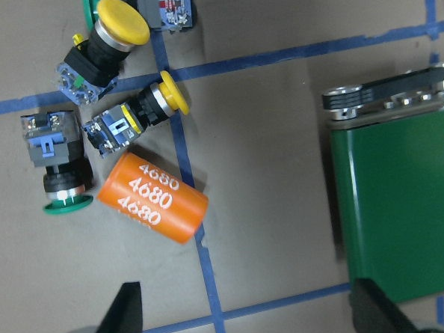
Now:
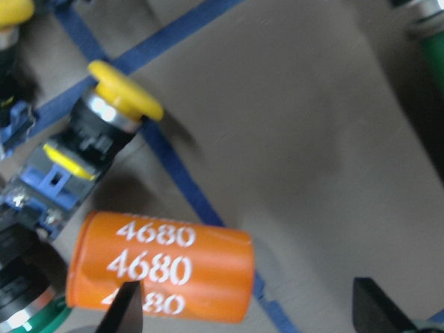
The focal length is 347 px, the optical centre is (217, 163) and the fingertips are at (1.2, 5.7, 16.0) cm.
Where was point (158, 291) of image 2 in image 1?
[149, 207]
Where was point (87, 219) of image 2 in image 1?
[124, 154]
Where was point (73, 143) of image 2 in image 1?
[135, 110]
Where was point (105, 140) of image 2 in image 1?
[154, 115]
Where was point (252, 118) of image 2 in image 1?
[234, 134]
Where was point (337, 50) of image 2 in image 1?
[297, 114]
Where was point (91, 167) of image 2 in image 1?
[141, 127]
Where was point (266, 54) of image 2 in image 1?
[256, 100]
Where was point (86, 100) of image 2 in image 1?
[152, 89]
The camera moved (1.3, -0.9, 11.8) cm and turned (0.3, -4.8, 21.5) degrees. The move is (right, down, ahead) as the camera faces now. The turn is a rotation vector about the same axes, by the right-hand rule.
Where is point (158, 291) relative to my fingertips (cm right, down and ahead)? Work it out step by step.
Same point in image 1: (149, 207)
Lens distortion: small
With the camera's turn undone = (149, 207) rotated by (-0.3, 4.8, -21.5) degrees = (199, 225)
Disparity in y = 225 - 291 = -66 px
Pixels from centre = 225 - 163 = 62 px
Depth = (focal length × move down - pixels from centre × move ahead) / disparity = (347 × (-0.9) - 62 × 11.8) / (-66) = (-312.3 - 731.6) / (-66) = -1043.9 / (-66) = 15.8 cm
Right of the camera = (x - centre x) × depth / focal length = (158 - 217) × 15.8 / 347 = -2.7 cm
Down from the camera = (y - centre y) × depth / focal length = (291 - 163) × 15.8 / 347 = 5.8 cm
From the fingertips = (right, down, depth) - fingertips = (-2.7, 5.8, 15.8) - (1.2, 5.7, 16.0) = (-3.9, 0.1, -0.2) cm
If I closed now, would that point be between the fingertips? maybe
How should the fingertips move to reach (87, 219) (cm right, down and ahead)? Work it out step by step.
Same point in image 1: (124, 154)
Lens distortion: small
With the camera's turn undone = (124, 154) rotated by (-0.3, 4.8, -21.5) degrees = (157, 185)
Disparity in x = 157 - 87 = 70 px
Pixels from centre = 157 - 217 = -60 px
Depth = (focal length × move right - pixels from centre × move ahead) / disparity = (347 × 1.3 - (-60) × 11.8) / 70 = (451.1 - (-708)) / 70 = 1159.1 / 70 = 16.6 cm
Right of the camera = (x - centre x) × depth / focal length = (87 - 217) × 16.6 / 347 = -6.2 cm
Down from the camera = (y - centre y) × depth / focal length = (219 - 163) × 16.6 / 347 = 2.7 cm
From the fingertips = (right, down, depth) - fingertips = (-6.2, 2.7, 16.6) - (1.2, 5.7, 16.0) = (-7.4, -3.0, 0.6) cm
If I closed now, would that point be between the fingertips? no
